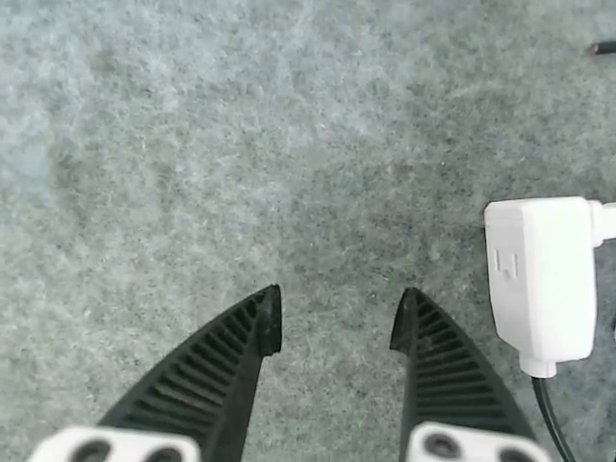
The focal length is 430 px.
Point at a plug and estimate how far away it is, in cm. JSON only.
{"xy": [542, 241], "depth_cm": 12.9}
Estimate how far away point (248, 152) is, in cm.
15.4
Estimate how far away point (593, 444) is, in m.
0.160
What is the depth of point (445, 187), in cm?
15.7
